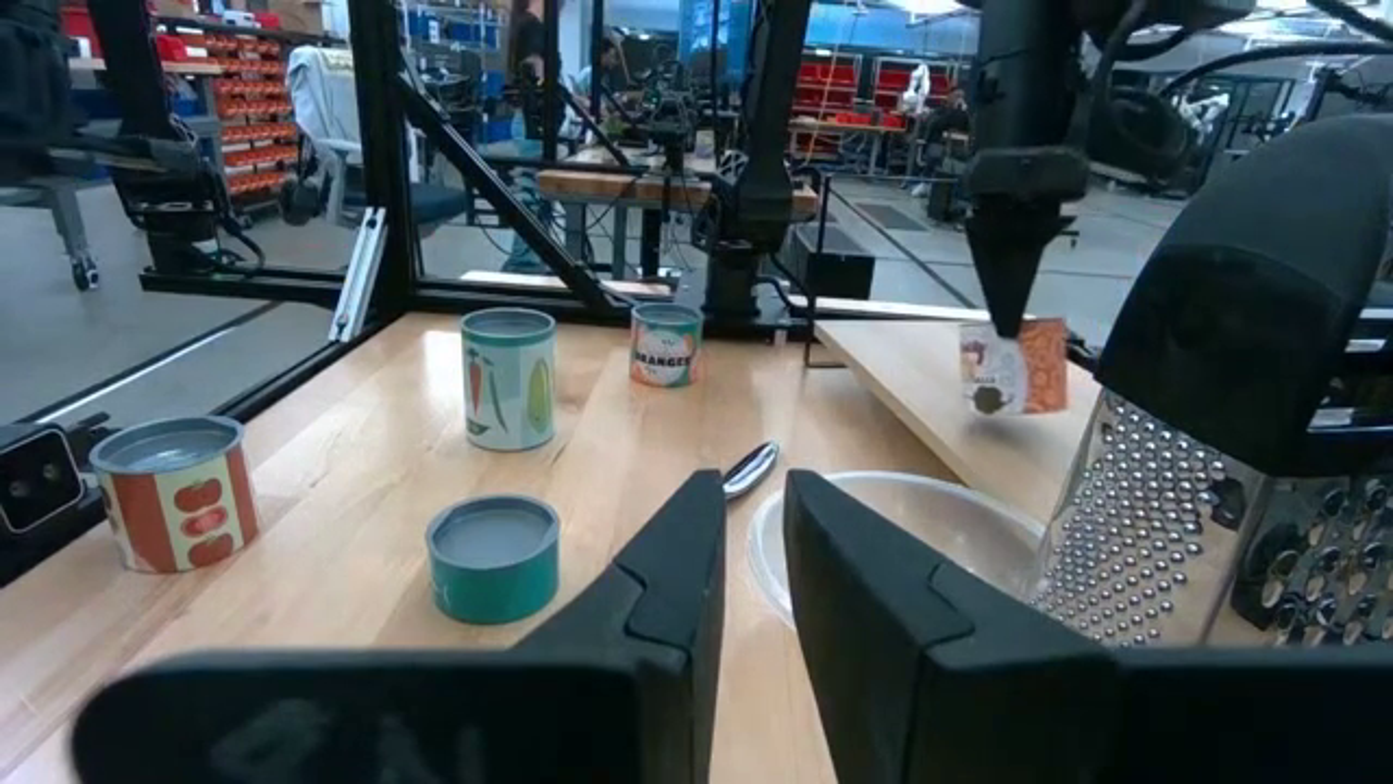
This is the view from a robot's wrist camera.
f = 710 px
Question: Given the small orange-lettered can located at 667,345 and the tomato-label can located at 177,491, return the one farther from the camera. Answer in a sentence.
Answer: Between the small orange-lettered can located at 667,345 and the tomato-label can located at 177,491, the one lying at greater depth is the small orange-lettered can.

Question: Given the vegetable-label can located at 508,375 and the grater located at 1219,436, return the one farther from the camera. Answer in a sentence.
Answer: Between the vegetable-label can located at 508,375 and the grater located at 1219,436, the one lying at greater depth is the vegetable-label can.

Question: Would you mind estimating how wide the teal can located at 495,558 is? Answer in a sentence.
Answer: The estimated width of the teal can located at 495,558 is 59 mm.

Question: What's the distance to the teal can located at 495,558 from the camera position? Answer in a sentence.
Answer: The distance from the camera to the teal can located at 495,558 comes out to 344 mm.

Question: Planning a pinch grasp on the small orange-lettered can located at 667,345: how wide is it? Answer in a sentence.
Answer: The estimated width of the small orange-lettered can located at 667,345 is 59 mm.

